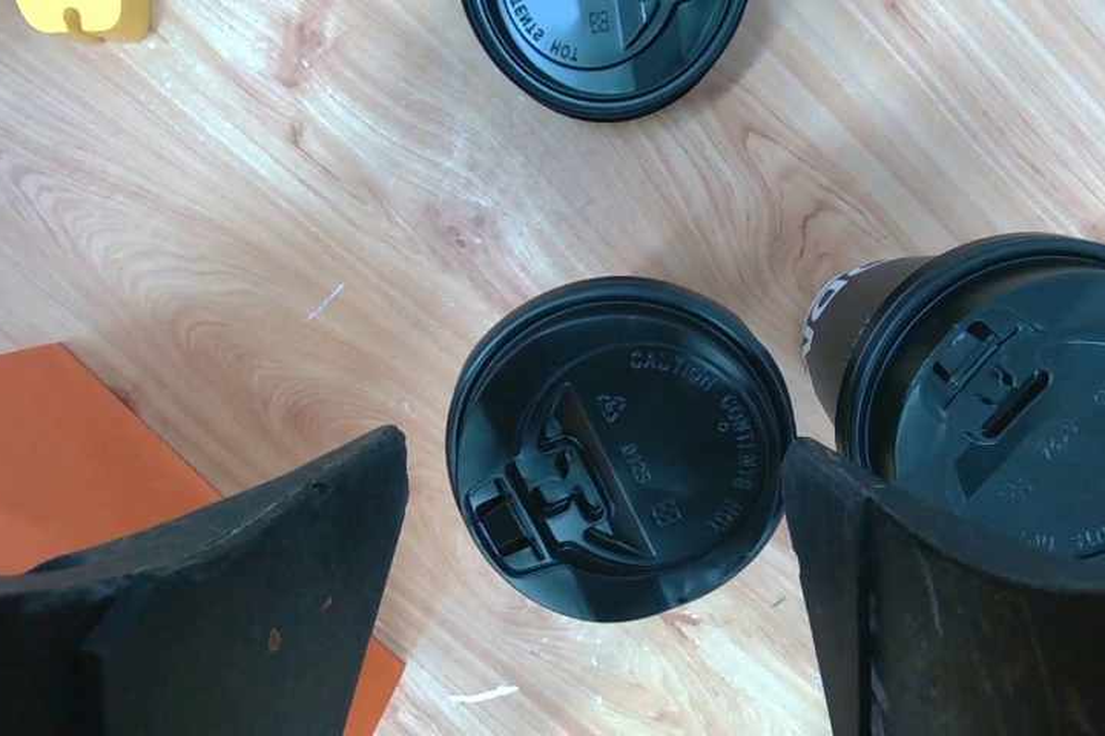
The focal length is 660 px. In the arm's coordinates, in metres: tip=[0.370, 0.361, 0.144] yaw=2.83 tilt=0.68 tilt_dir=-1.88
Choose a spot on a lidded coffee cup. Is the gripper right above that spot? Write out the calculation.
Lidded coffee cup: at (619, 445)
Where the gripper would land: (595, 433)
Gap right in the image ~ 0.006 m
Gap up in the image ~ -0.003 m
Image right, in the arm's axes = (cos(yaw), sin(yaw)) = (cos(2.83), sin(2.83)) = (-0.952, 0.307)
Image up, in the arm's axes = (-sin(yaw), cos(yaw)) = (-0.307, -0.952)
Move = gap right * image right + gap up * image up = 0.006 * (-0.952, 0.307) + (-0.003) * (-0.307, -0.952) = (-0.005, 0.005) m
Goal = tip + move = (0.370, 0.361) + (-0.005, 0.005) = (0.365, 0.366) m
Distance to move = sqrt((-0.005)**2 + 0.005**2) = 0.007 m
Lined up (within 0.02 m)? 0.007 < 0.02, so yes
